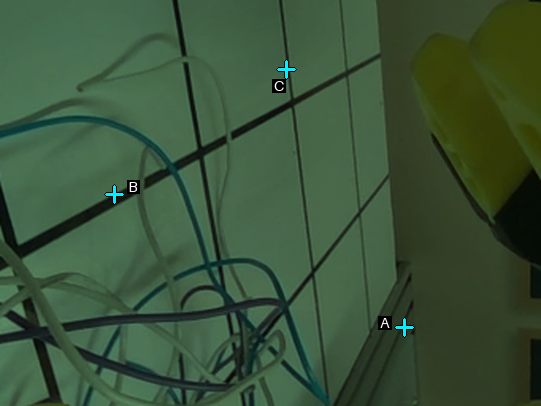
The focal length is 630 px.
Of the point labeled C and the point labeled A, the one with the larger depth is the point labeled A.
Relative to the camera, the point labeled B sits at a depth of 20.4 cm.
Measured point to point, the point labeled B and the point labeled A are 44.5 cm apart.
